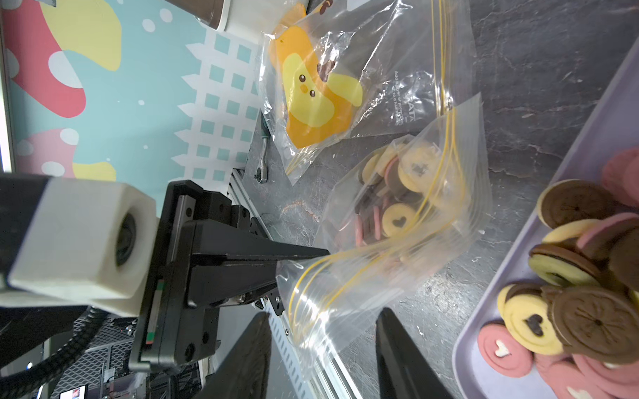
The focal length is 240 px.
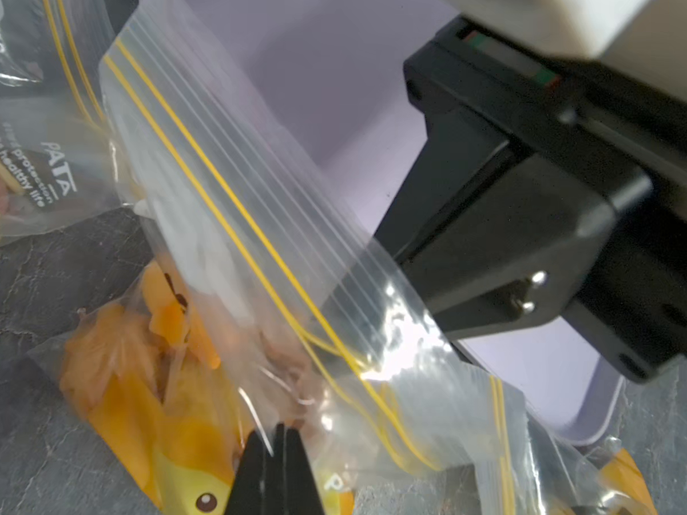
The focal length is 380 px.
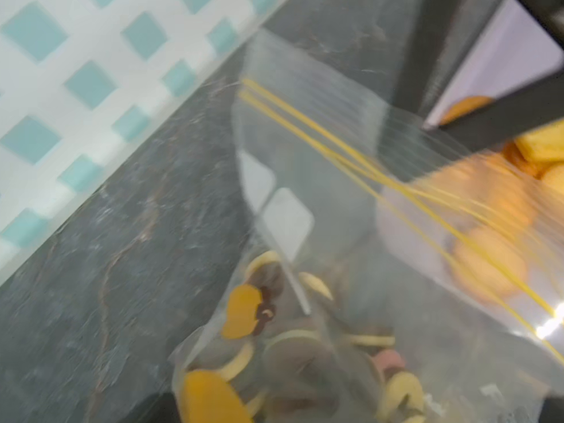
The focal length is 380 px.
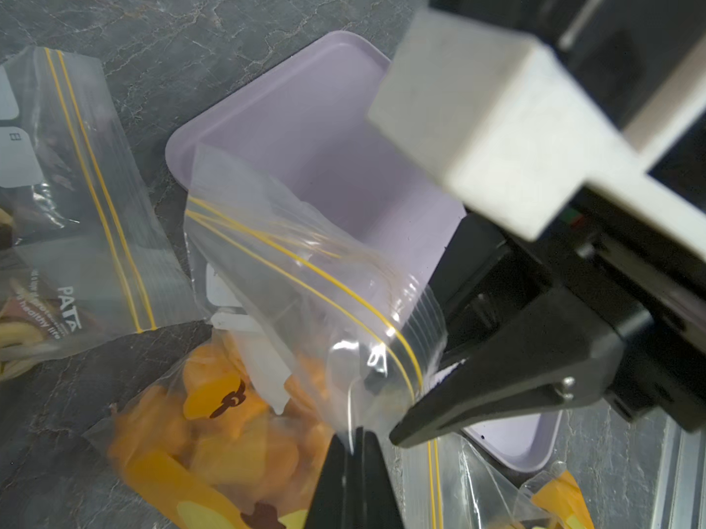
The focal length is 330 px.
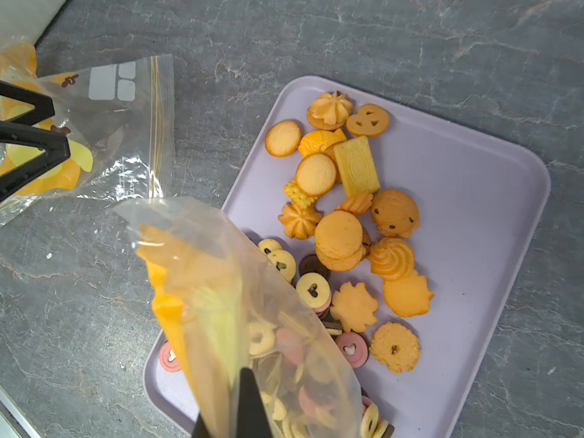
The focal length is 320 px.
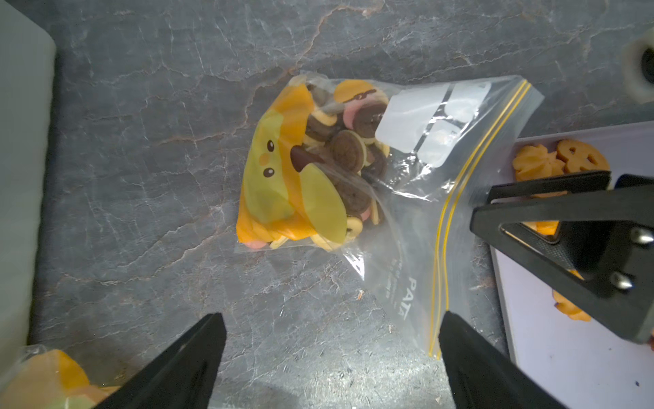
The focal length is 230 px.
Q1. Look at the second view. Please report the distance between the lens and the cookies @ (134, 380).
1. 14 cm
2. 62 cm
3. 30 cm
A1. 1

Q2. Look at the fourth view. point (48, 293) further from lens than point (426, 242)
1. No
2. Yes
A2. 1

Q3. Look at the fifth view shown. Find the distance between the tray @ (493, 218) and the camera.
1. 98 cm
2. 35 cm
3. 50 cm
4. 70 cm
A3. 2

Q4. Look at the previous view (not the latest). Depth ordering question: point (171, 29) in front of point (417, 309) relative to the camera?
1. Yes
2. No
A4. 2

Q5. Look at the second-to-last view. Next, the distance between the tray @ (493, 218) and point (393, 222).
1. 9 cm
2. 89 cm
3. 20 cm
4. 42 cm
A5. 1

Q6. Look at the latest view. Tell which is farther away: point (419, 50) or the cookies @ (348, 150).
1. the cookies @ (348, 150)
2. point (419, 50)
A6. 2

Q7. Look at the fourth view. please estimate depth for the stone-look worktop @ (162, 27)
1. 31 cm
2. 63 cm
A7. 1

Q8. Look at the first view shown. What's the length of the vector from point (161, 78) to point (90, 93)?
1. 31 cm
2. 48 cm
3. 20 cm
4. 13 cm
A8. 4

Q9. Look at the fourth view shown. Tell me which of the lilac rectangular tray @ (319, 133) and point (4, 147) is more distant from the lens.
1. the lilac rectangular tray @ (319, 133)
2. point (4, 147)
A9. 1

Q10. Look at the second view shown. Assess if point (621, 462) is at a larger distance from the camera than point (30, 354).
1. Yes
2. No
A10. 1

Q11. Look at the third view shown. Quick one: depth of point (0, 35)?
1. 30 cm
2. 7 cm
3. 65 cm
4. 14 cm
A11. 1

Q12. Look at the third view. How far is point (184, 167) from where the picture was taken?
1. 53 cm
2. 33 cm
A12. 2

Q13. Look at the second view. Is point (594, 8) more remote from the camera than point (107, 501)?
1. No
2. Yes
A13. 1

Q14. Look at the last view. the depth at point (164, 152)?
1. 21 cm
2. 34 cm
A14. 1

